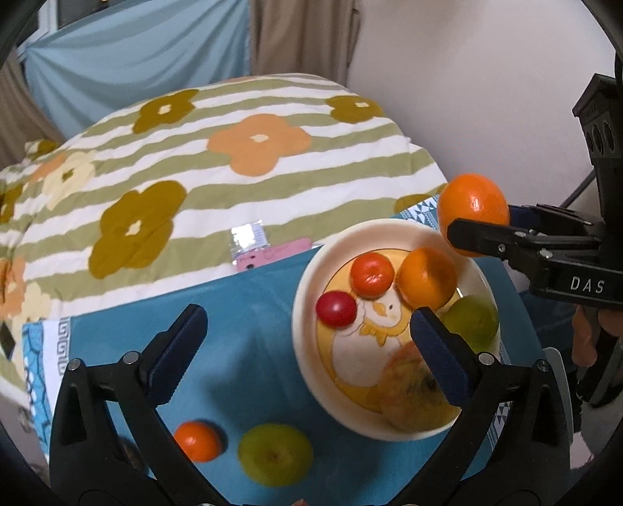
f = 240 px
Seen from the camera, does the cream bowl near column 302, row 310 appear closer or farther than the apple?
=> farther
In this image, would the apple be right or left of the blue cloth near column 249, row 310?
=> right
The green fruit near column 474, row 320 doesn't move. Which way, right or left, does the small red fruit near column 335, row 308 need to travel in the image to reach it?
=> right
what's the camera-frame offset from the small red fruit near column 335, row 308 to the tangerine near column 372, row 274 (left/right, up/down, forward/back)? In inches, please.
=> right 1.2 in, up 0.9 in, forward 0.6 in
